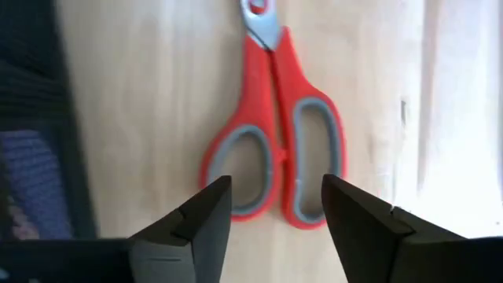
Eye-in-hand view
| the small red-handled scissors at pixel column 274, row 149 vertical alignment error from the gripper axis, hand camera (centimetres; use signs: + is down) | -0.8 |
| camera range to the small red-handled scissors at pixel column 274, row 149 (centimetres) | 12.5 |
